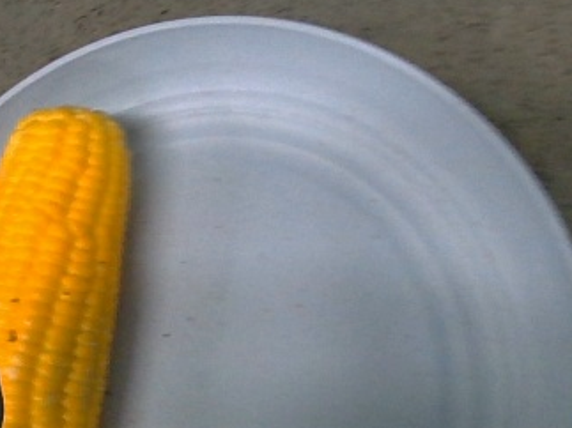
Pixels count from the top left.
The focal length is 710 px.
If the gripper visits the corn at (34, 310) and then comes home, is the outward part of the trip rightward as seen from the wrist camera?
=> no
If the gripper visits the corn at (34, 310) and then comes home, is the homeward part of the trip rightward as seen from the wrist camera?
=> yes
